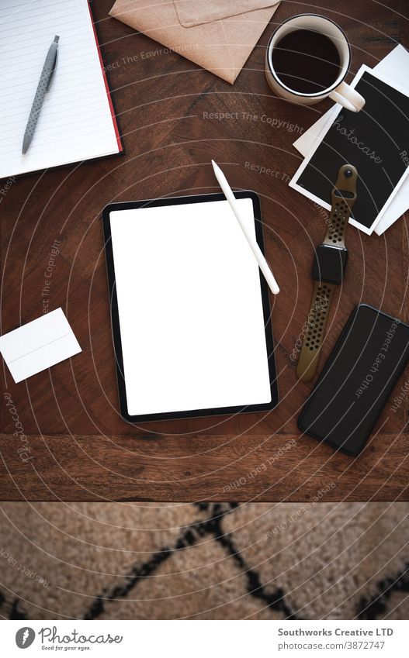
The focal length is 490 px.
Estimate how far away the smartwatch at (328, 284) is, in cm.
62.4
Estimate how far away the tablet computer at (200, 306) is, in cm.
62.5
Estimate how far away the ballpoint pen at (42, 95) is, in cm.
61.6
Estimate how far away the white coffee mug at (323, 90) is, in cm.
55.9
